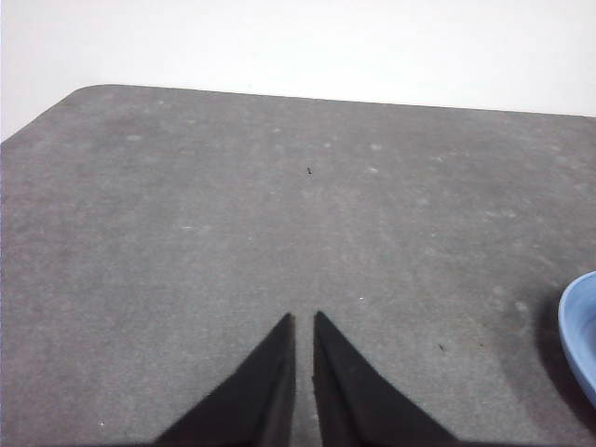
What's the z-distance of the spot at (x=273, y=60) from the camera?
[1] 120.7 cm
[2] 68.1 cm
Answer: 2
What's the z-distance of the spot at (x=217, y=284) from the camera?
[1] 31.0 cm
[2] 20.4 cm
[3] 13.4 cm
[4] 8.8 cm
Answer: 1
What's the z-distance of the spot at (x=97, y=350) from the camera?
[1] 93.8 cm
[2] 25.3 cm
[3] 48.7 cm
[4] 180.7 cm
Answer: 2
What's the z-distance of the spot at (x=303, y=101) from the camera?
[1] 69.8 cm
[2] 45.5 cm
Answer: 1
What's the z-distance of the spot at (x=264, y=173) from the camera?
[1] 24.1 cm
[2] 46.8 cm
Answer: 2
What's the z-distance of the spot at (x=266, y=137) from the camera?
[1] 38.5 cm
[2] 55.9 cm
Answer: 2
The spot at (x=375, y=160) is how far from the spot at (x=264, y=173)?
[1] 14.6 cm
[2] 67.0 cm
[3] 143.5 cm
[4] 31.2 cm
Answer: 1
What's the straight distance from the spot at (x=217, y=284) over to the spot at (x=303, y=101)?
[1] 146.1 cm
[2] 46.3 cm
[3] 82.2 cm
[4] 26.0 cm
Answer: 2
